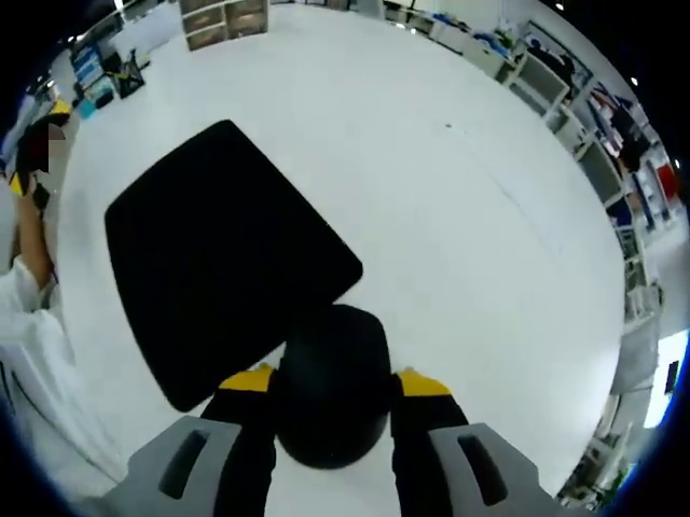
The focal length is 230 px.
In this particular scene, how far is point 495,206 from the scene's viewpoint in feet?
0.728

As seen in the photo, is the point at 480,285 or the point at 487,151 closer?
the point at 480,285

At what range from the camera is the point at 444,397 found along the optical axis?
7.5 cm

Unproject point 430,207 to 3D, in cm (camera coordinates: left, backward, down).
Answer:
(-8.9, -20.6, -5.9)

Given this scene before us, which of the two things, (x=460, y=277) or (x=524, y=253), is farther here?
(x=524, y=253)

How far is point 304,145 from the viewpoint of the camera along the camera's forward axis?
21.2 cm

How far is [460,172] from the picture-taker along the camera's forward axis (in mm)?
228

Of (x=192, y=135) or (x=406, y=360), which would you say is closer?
(x=406, y=360)

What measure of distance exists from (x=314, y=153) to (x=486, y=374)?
27.4 centimetres

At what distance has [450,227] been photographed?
0.664ft

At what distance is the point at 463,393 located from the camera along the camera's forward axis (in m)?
0.158

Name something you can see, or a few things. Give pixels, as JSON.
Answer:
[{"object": "mouse", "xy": [332, 388]}]

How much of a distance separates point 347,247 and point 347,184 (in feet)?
0.207

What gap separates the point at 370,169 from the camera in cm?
21.1

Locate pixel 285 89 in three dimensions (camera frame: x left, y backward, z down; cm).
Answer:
(7.7, -24.3, -25.0)

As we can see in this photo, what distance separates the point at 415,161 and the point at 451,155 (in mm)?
61

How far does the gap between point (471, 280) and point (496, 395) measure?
12.2cm

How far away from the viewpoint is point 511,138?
0.289 metres
